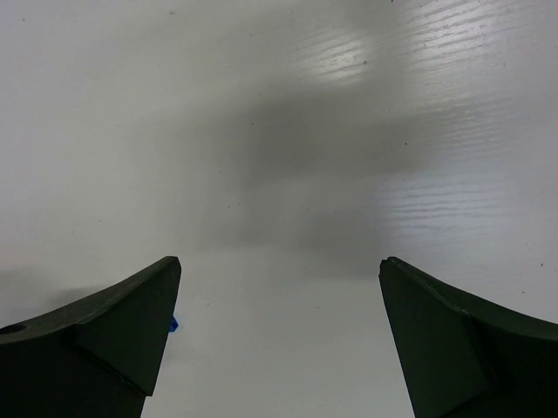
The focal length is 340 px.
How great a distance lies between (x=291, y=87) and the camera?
0.181 meters

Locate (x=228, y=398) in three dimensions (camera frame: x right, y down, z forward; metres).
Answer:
(-0.052, 0.171, 0.314)

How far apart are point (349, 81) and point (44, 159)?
217 mm

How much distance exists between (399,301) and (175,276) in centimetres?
9.0

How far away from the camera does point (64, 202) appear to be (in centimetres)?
25.5

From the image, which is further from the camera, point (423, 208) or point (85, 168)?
point (85, 168)

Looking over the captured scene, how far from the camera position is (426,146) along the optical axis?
0.583 feet

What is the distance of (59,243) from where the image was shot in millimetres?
276

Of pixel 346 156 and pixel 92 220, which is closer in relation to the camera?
pixel 346 156

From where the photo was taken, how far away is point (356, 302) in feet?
0.763

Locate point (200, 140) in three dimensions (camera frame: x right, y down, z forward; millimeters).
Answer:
(-51, -44, 207)

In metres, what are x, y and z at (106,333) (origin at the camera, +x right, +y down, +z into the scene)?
(-0.046, 0.031, 0.087)

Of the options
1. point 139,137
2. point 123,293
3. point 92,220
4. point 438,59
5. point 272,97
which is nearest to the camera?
point 123,293

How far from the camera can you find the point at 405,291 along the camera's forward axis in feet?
0.388

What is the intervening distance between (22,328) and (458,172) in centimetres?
18.8

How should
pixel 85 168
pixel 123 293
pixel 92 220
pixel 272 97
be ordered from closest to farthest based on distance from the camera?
1. pixel 123 293
2. pixel 272 97
3. pixel 85 168
4. pixel 92 220

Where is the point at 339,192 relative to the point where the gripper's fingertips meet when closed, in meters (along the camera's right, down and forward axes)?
(0.034, -0.034, 0.052)

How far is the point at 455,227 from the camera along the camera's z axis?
193 millimetres

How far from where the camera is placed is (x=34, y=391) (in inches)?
2.45

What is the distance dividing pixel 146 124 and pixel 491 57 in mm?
189

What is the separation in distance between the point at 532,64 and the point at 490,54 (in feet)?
0.061

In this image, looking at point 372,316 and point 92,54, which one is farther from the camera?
point 372,316

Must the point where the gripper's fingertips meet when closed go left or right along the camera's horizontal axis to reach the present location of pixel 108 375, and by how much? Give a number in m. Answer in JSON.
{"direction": "left", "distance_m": 0.043}

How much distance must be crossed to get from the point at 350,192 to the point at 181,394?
0.877 ft

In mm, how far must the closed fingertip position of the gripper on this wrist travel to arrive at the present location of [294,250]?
77

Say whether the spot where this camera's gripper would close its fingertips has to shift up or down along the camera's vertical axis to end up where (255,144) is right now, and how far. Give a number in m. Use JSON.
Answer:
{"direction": "up", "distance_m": 0.061}

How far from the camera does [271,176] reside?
206 mm
